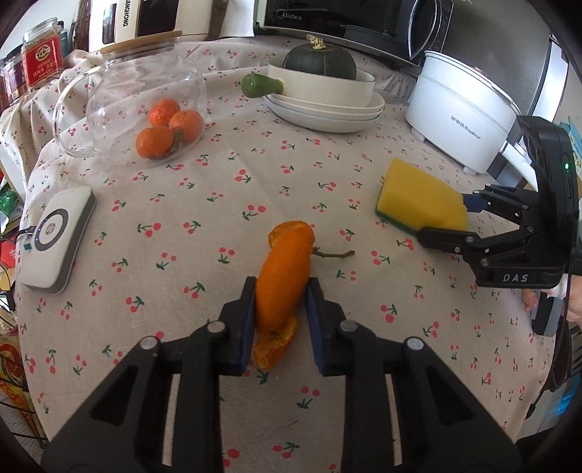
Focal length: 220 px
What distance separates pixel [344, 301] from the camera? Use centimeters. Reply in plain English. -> Somewhere near 12.9 cm.
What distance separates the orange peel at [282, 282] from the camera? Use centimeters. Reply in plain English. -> Somewhere near 10.4 cm.
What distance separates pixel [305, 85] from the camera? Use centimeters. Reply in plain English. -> Somewhere near 21.5 cm.
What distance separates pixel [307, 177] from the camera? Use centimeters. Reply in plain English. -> Somewhere near 19.9 cm.
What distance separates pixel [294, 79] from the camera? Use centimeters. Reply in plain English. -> Somewhere near 21.5 cm.
